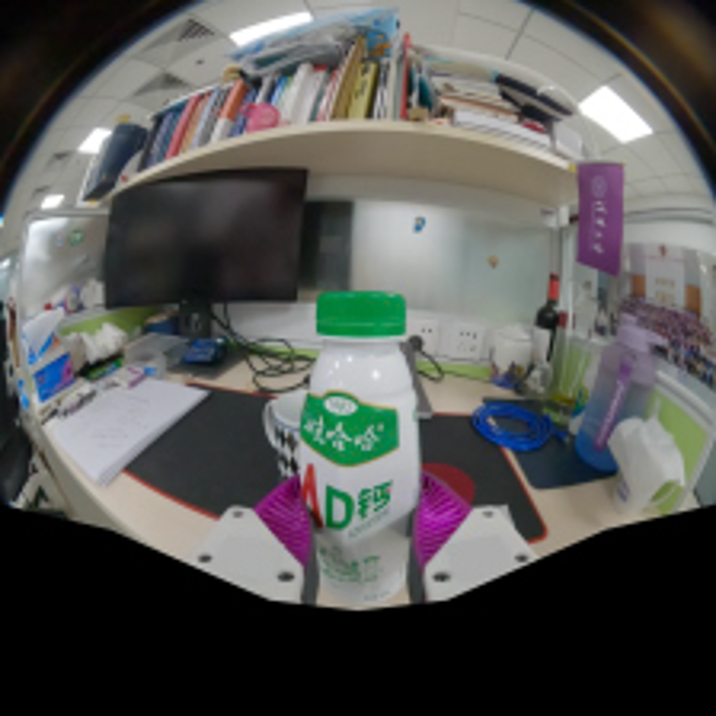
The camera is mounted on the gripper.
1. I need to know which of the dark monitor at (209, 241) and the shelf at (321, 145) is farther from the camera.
the dark monitor
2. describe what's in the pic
A gripper with purple fingers is around a white bottle with a green cap at a desk with a monitor, a mug, a coiled blue cable and a shelf of books above.
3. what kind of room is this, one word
office
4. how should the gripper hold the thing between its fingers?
Squeeze its sides gently and keep it upright so the plastic doesn't get crushed.
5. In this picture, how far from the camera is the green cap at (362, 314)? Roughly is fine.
96 mm
